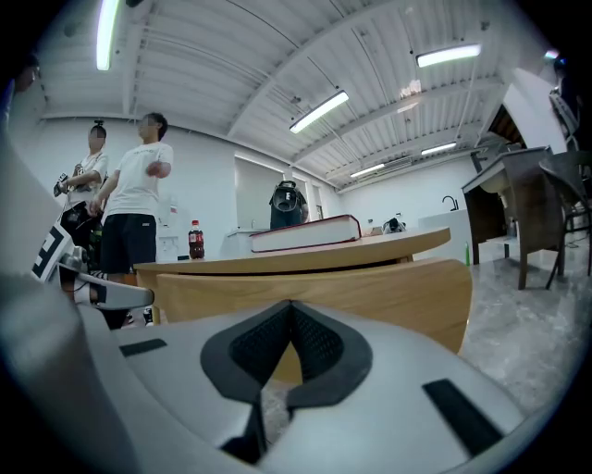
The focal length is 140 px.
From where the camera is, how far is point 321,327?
76 millimetres

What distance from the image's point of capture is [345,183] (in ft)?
17.107

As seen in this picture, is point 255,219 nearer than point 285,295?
No

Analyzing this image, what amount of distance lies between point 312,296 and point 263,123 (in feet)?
10.797

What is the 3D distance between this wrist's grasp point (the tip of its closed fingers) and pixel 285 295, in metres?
0.003

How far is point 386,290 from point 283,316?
78 millimetres

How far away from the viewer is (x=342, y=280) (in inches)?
3.81

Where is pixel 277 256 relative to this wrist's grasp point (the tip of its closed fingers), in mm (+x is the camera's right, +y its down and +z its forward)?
(-9, -32, 17)

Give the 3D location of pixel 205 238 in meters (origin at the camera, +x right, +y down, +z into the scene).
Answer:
(-1.406, 0.084, 1.982)

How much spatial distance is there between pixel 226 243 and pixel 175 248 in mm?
851

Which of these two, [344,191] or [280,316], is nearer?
[280,316]

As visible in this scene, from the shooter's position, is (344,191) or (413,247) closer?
(413,247)

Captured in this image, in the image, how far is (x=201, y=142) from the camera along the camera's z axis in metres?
2.059

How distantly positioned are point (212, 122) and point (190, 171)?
1.137m

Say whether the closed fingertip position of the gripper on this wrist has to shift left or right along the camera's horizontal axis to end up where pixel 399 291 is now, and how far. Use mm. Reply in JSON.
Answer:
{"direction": "right", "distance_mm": 82}

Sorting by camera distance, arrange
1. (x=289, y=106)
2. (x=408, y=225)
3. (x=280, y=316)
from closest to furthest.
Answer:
(x=280, y=316), (x=289, y=106), (x=408, y=225)

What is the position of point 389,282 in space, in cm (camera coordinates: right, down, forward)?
(6.8, 3.6, 8.7)

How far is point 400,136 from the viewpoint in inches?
112.97

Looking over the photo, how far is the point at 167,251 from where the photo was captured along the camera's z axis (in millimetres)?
1355

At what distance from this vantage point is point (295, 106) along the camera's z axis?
2076 millimetres

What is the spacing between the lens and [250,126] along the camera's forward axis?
2.397 m

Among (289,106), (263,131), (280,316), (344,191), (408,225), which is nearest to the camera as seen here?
(280,316)

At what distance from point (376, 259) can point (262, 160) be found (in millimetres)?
3679

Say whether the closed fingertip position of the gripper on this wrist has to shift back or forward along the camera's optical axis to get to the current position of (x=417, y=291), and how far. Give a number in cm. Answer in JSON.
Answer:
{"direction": "back", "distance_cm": 2.7}

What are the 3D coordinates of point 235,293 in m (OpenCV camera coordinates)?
(-0.057, 0.058, 0.121)

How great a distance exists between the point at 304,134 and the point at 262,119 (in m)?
1.063

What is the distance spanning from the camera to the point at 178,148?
1743 millimetres
